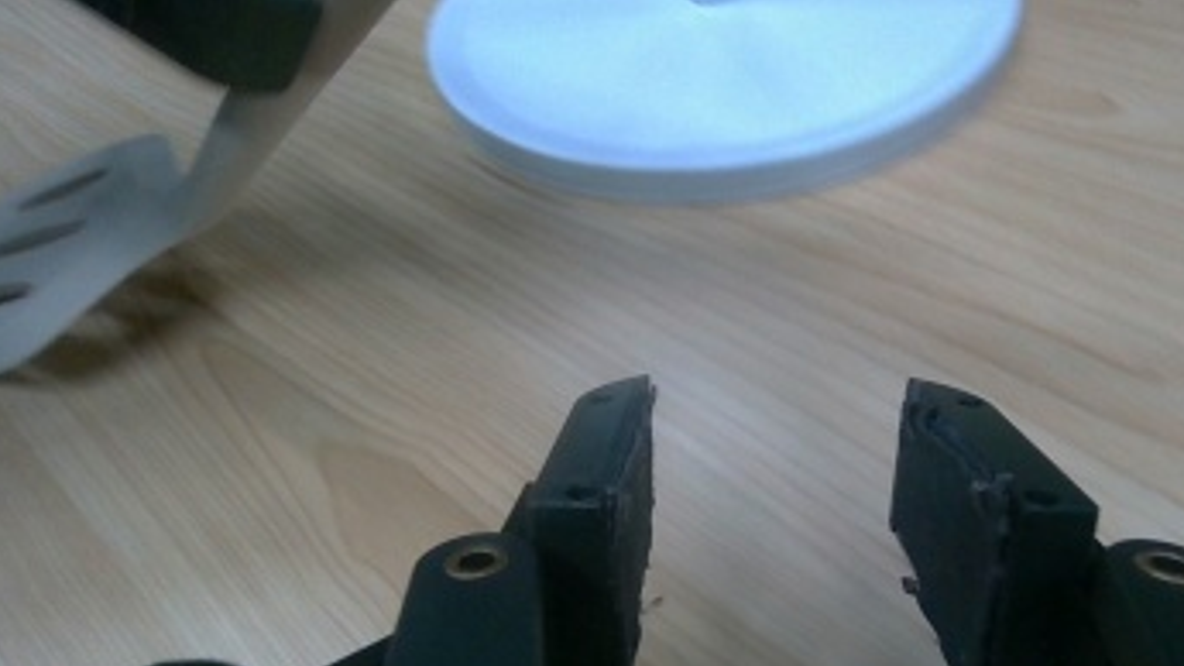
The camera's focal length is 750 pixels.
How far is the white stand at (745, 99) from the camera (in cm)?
23.7
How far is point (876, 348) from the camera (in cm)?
18.1
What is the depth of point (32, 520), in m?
0.175
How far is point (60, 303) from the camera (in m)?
0.199
